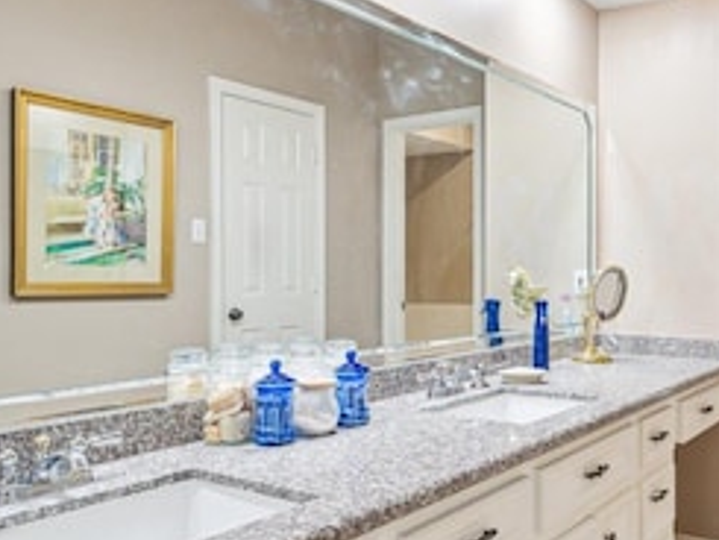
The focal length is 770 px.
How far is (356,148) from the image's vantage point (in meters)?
2.09

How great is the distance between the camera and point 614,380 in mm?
2358

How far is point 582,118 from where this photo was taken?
3.10 m

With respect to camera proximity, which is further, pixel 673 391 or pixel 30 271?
pixel 673 391

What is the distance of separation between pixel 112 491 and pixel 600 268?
7.64 feet

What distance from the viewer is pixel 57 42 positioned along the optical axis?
1487mm

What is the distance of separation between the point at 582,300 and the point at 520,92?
36.1 inches

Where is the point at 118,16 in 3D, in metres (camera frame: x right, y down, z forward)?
(-0.43, -0.48, 1.57)

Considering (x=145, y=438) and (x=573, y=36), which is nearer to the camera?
(x=145, y=438)

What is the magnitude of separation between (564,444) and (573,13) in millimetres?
1997

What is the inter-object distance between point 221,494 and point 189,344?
41cm

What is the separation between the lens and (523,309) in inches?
108

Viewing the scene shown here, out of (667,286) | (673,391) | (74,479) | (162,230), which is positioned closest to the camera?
(74,479)

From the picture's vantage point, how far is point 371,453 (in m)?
1.46

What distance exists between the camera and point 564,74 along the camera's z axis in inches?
115

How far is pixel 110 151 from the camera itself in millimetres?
1556

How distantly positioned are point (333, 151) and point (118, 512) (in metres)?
1.04

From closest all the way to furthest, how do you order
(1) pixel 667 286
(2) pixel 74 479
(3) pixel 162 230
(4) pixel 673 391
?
(2) pixel 74 479, (3) pixel 162 230, (4) pixel 673 391, (1) pixel 667 286

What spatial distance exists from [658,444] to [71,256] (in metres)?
1.62

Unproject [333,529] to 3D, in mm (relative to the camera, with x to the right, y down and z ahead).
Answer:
(-26, 356, 1063)

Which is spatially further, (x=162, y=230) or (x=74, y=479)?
(x=162, y=230)

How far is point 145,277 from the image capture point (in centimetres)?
161

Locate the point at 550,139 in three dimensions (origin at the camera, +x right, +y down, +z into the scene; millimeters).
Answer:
(766, -511, 2921)
